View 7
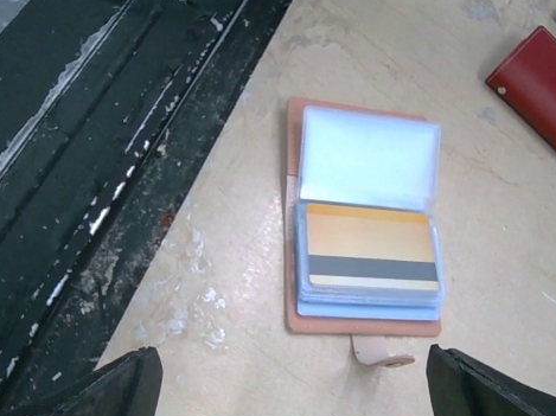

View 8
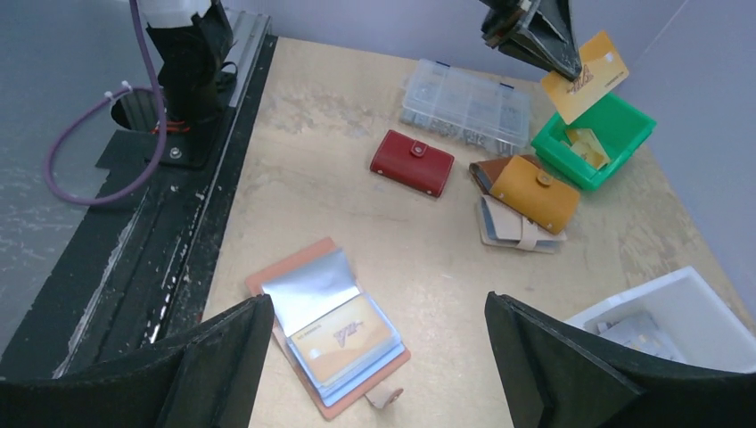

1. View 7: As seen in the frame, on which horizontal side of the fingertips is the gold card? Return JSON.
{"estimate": "right"}
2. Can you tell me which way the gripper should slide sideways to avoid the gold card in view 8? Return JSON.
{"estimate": "left"}
